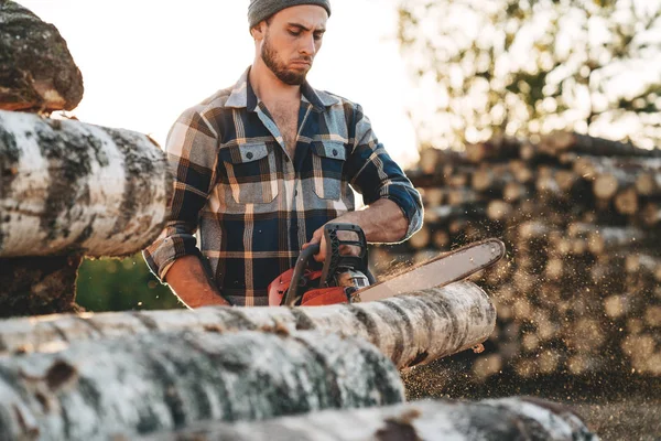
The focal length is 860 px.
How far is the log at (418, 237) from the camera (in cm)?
670.7
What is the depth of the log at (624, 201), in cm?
668.0
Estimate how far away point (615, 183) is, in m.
6.598
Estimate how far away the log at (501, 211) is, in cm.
673.8
